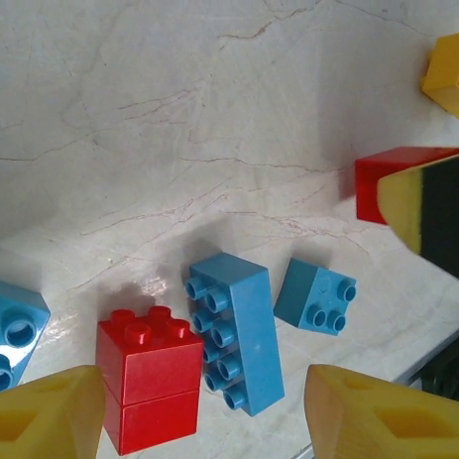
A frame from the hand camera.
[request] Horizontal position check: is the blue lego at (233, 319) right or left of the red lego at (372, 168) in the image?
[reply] Left
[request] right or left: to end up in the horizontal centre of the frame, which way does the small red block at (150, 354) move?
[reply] Right
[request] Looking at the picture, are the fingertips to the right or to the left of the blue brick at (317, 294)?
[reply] Left
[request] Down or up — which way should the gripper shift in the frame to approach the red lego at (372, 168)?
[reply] Up
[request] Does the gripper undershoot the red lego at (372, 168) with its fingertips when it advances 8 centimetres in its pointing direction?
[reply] Yes
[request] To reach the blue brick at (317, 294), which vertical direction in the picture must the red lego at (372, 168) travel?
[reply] Down
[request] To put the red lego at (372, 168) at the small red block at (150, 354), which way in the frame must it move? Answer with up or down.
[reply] Down
